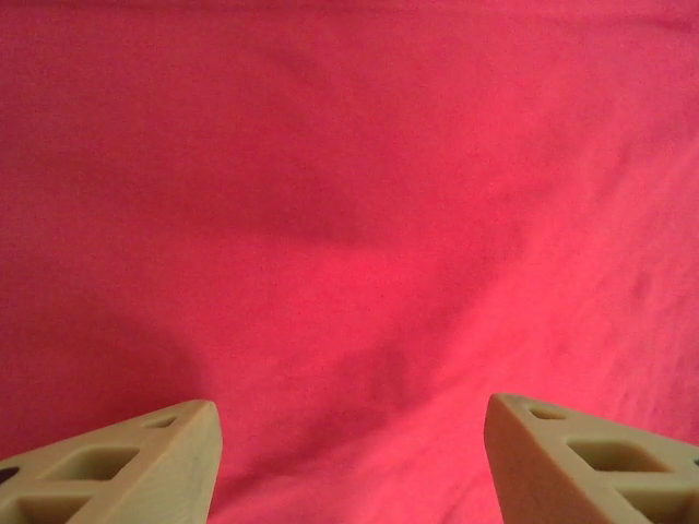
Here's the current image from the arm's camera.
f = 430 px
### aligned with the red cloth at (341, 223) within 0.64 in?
no

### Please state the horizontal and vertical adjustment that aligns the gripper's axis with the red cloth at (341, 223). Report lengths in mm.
2 to the left; 30 up

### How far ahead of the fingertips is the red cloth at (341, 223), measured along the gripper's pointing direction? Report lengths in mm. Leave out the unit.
39

